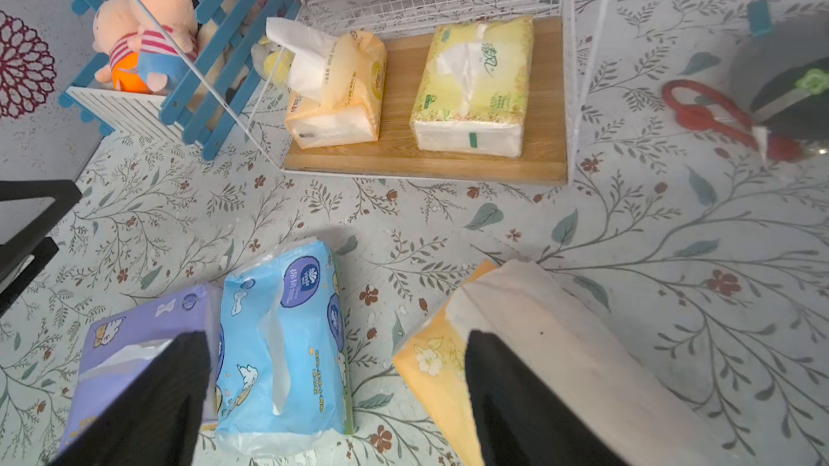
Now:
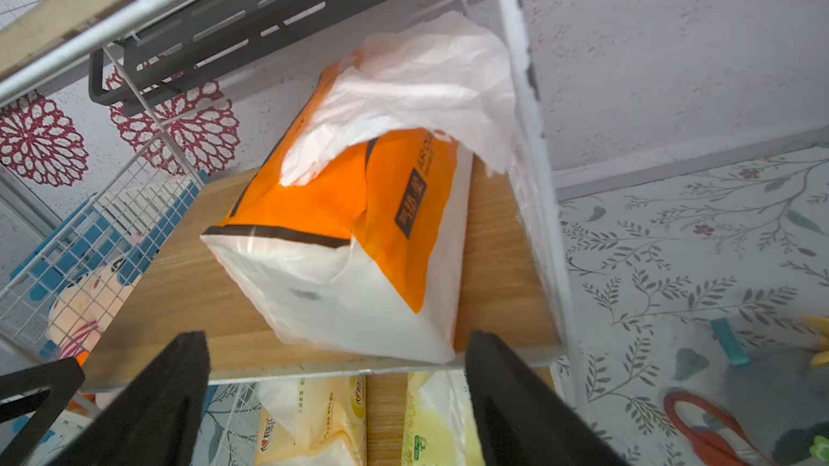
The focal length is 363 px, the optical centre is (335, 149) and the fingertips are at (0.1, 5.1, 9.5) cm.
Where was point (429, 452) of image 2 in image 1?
[438, 102]
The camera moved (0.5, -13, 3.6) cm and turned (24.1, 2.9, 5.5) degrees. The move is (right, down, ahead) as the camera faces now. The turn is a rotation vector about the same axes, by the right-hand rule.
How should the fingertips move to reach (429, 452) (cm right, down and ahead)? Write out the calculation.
Match in image 1: (438, 102)
Lens distortion: small, but non-square pixels can throw off triangulation
Depth: about 28.5 cm
Right of the camera: about 7.4 cm
Down from the camera: about 22.2 cm
From the fingertips = (right, down, depth) - fingertips = (7.4, 22.2, 28.5) - (0.1, 5.1, 9.5) = (7.3, 17.1, 19.0) cm
Is that point where the fingertips would close? no
